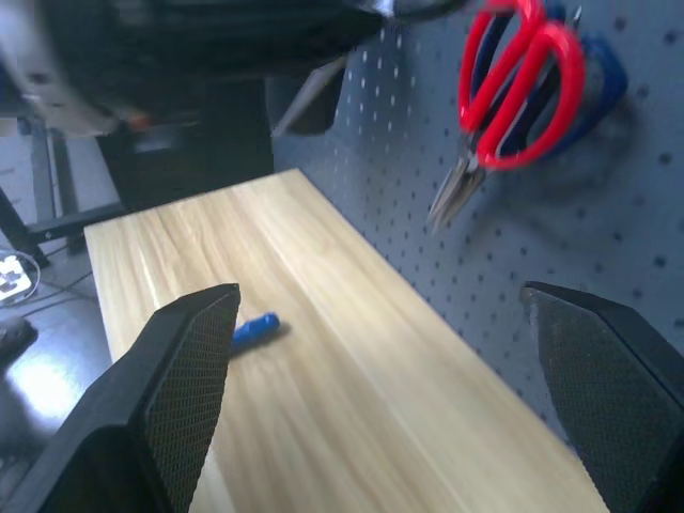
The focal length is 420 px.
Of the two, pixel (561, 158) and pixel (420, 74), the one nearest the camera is pixel (561, 158).
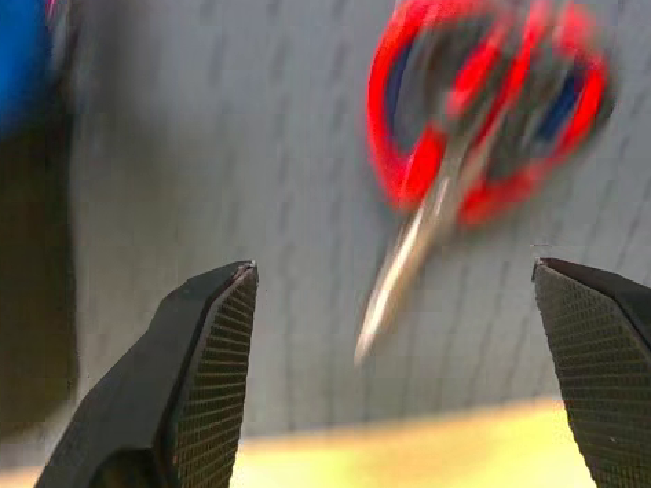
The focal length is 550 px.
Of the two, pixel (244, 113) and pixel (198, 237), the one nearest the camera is pixel (244, 113).
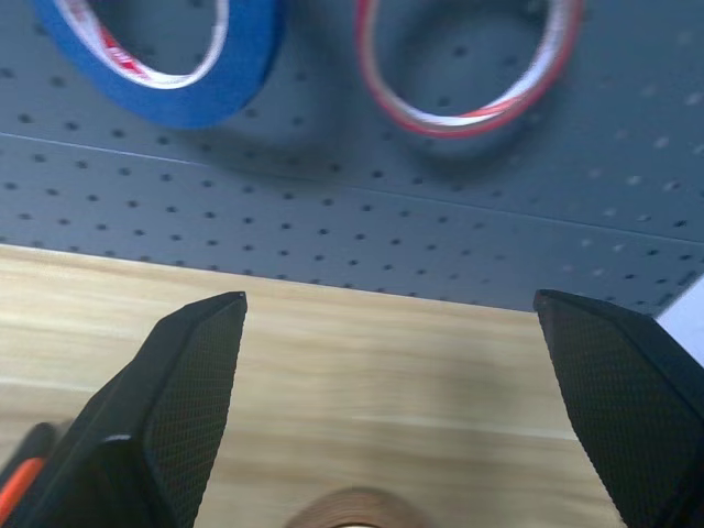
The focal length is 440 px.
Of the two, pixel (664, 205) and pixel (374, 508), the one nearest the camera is pixel (374, 508).
